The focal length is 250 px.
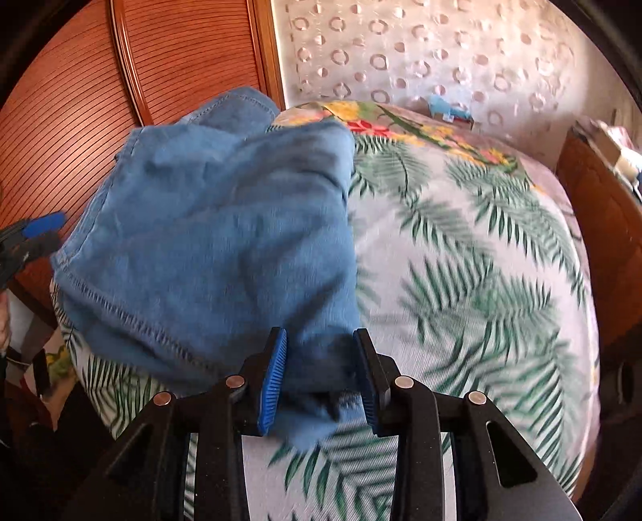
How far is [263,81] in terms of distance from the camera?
953 millimetres

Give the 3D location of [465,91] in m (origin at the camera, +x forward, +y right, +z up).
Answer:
(1.146, 1.010, 1.252)

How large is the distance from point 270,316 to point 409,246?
127mm

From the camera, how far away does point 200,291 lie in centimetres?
13.6

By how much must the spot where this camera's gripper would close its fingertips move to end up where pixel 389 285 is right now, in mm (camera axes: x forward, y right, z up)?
(44, 49, 27)

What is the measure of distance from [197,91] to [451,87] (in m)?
1.588

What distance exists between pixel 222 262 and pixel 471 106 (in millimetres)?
1926

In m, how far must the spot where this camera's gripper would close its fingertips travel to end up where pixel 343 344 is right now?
0.016

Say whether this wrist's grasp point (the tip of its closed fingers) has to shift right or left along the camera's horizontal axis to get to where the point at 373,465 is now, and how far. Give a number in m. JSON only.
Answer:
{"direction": "right", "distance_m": 0.027}

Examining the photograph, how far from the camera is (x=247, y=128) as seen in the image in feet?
1.068

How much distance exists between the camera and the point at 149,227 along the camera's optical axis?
180 millimetres

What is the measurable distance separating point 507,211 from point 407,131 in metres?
0.884

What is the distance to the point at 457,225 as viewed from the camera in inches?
8.08

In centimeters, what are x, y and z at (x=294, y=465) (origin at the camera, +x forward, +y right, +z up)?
(10.2, -1.3, -10.3)

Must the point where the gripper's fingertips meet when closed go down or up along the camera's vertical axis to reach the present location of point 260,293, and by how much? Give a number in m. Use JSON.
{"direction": "up", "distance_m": 0.025}

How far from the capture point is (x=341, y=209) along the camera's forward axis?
0.159m

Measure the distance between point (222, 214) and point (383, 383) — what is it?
136 mm

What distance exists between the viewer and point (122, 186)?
18.4cm

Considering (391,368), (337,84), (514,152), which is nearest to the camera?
(391,368)

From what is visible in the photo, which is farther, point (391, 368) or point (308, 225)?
point (308, 225)

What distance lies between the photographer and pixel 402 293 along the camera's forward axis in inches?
6.62

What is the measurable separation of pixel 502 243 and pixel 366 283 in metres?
0.146

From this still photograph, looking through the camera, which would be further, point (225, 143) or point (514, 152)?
point (514, 152)

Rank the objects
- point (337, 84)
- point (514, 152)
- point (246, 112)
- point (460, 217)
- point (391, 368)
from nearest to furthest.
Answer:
point (391, 368) → point (460, 217) → point (246, 112) → point (514, 152) → point (337, 84)

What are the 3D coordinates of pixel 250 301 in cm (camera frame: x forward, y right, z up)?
(13.2, -3.7, -1.6)

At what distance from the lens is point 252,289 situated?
134 millimetres

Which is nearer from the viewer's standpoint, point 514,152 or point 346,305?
point 346,305
